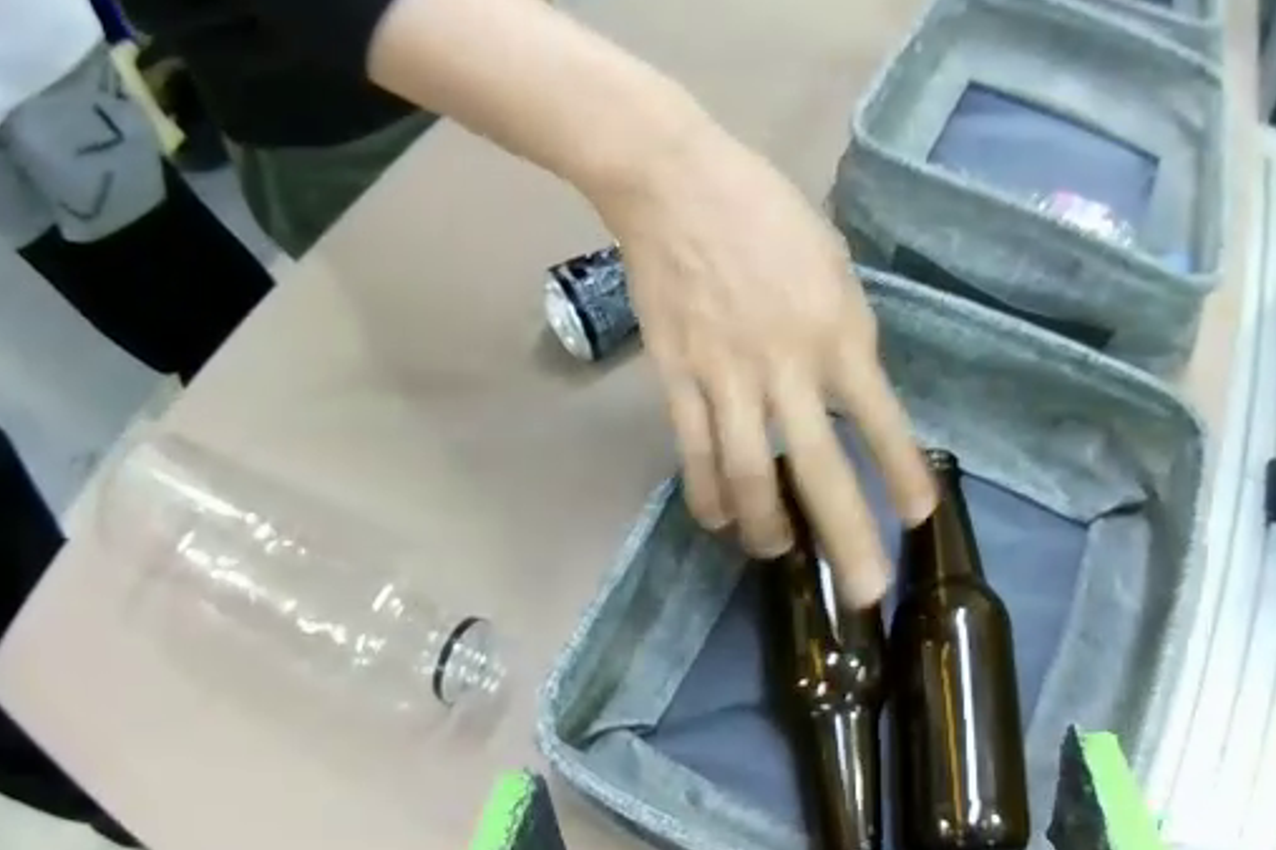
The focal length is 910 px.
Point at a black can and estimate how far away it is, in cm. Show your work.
Location: (590, 308)
Opposite edges: (576, 257), (601, 362)
Apparent span = √((601 − 576)² + (362 − 257)²) = 108 px
Physical span ≈ 6.1 cm
Depth = focal length × physical span ÷ apparent span = 910 × 6.1 ÷ 108 = 51.4 cm
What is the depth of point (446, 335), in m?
0.544
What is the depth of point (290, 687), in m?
0.440
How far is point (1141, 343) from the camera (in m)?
0.444
